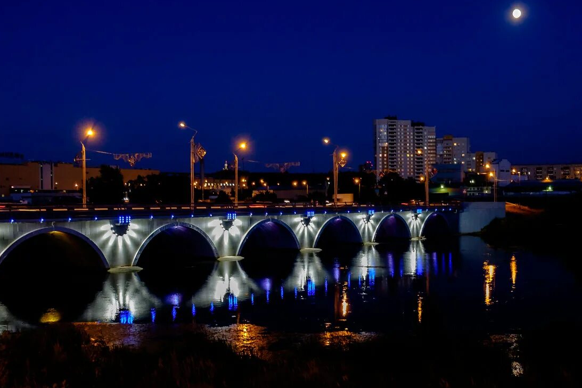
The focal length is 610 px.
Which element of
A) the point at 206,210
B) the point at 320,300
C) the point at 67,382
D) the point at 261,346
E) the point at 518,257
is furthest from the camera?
the point at 518,257

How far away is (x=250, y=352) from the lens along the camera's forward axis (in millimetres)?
19093

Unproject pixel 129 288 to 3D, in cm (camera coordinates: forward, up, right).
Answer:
(3392, -531, -906)

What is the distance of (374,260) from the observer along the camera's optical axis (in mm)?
51875

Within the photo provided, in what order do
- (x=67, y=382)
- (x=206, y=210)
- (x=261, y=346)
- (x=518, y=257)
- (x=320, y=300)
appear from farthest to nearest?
(x=518, y=257), (x=206, y=210), (x=320, y=300), (x=261, y=346), (x=67, y=382)

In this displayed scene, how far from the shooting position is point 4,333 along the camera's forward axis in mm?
18363

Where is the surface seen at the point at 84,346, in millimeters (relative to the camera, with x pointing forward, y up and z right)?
(17035, -4302, -5815)

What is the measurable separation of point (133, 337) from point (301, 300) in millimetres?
12120

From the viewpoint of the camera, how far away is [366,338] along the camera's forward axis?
2266cm

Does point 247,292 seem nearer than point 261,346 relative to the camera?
No

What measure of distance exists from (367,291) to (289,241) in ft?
70.1

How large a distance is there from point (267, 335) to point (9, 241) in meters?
16.0

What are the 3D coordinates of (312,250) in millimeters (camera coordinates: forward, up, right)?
(56073, -5199, 2007)

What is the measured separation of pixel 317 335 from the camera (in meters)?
23.1

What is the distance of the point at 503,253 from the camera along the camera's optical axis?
5868 cm

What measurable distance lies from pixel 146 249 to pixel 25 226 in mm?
19347

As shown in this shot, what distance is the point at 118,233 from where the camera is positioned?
37.4 meters

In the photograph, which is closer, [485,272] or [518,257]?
[485,272]

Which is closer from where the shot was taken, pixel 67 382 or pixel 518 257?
pixel 67 382

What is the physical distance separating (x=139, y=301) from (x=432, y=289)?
17.2 metres

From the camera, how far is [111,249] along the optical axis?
37699 mm

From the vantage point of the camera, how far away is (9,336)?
61.2 feet

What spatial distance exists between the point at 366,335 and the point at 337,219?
39973mm
